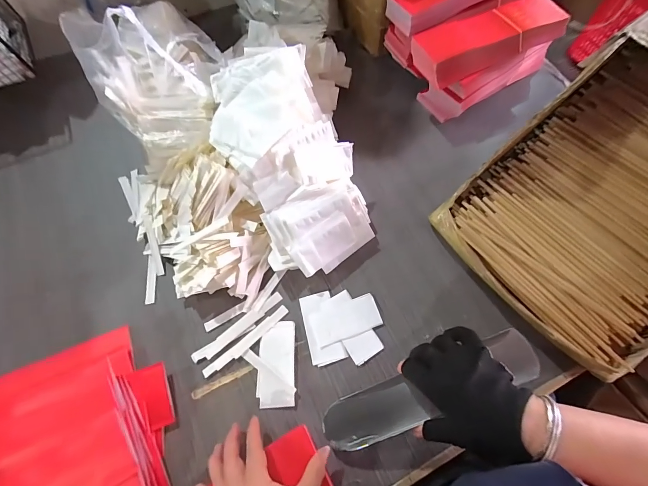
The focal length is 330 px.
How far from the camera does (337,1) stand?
2.221 feet

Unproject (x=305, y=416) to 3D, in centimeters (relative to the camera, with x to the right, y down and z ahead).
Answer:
(-2.2, 21.9, 42.0)

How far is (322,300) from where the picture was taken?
0.476 m

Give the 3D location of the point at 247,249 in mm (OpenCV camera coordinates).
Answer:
(-107, 9, 464)

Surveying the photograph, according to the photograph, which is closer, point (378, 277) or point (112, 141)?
point (378, 277)

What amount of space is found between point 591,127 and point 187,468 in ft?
2.335

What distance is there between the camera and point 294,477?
1.198 ft

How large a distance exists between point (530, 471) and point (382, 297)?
0.252 meters

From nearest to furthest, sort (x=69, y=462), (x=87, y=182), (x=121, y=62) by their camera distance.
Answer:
(x=69, y=462), (x=121, y=62), (x=87, y=182)

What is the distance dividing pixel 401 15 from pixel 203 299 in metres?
0.567

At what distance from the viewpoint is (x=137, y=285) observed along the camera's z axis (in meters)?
0.495

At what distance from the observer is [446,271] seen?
48.6 centimetres

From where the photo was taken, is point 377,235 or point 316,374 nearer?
point 316,374

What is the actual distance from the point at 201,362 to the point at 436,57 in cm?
58.1

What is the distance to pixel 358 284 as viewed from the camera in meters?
0.486

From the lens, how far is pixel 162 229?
0.500m

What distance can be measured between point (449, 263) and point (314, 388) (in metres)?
0.263

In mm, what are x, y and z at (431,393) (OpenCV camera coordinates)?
(111, 155, 337)

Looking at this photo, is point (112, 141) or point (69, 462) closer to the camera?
point (69, 462)

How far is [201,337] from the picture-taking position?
463 millimetres

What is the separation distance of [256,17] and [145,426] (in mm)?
723

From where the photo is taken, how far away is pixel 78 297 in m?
0.493

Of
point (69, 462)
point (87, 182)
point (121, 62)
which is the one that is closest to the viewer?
point (69, 462)
